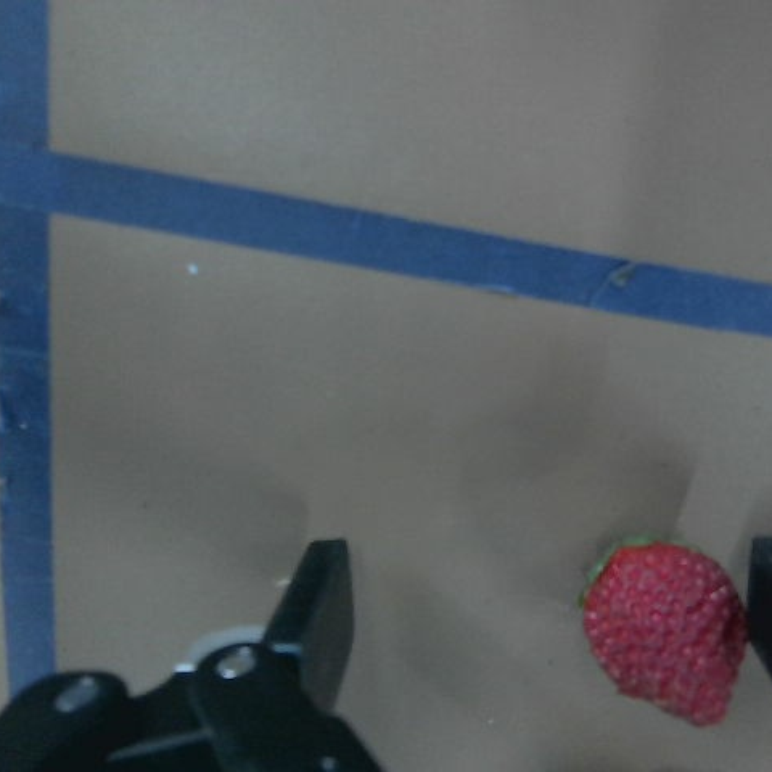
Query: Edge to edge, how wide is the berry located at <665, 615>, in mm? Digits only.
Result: 31
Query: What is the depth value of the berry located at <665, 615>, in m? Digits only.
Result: 0.138
